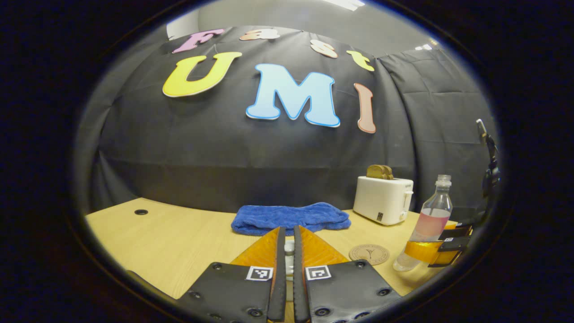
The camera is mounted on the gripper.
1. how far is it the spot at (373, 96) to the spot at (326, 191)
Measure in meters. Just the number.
0.651
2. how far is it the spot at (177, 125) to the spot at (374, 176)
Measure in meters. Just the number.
0.758
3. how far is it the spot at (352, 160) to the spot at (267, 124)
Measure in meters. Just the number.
0.388
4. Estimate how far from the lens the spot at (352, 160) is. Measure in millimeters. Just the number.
570
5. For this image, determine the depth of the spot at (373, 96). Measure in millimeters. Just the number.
607
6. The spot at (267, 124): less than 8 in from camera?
nope
